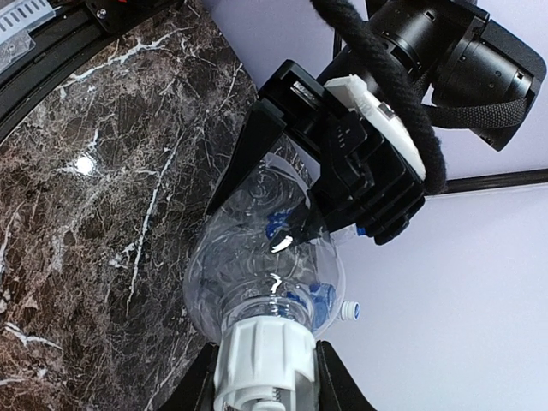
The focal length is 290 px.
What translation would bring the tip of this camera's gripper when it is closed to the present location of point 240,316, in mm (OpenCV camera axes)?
(-9, -15, 0)

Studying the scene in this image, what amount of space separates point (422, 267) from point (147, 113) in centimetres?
69.5

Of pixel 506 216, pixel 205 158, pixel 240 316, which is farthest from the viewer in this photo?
pixel 506 216

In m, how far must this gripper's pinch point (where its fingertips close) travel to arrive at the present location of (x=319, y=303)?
0.028

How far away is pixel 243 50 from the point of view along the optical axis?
0.612 meters

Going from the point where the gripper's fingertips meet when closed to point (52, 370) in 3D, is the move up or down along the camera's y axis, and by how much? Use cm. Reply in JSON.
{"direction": "down", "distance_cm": 12.7}

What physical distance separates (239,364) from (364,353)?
0.656m

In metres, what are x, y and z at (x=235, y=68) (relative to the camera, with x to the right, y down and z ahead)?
(-0.064, -0.292, 0.572)

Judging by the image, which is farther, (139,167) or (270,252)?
(139,167)

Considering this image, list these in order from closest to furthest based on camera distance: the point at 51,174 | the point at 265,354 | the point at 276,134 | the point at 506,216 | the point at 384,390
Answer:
the point at 265,354
the point at 276,134
the point at 51,174
the point at 384,390
the point at 506,216

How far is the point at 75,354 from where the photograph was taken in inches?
10.09

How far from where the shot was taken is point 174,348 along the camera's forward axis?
1.244ft

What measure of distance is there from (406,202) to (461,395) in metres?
0.639

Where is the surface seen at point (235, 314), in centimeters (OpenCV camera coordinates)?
(-1.0, 3.7, 9.6)

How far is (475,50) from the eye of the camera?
125 mm

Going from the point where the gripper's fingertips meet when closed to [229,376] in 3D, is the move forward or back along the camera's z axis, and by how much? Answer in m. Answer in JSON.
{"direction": "back", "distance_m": 0.025}

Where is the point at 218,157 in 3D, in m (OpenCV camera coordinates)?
(-0.083, -0.086, 0.507)

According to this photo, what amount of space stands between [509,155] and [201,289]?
0.857m

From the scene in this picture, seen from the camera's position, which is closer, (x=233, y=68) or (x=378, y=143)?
(x=378, y=143)

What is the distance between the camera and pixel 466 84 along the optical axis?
0.134 meters

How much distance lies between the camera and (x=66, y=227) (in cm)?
27.3

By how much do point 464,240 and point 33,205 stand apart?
0.861m

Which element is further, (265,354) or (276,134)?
(276,134)

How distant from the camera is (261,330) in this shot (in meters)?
0.080

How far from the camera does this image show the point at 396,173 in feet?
0.255

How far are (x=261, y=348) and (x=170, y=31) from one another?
50.9 centimetres

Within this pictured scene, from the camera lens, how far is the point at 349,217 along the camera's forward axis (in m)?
0.090
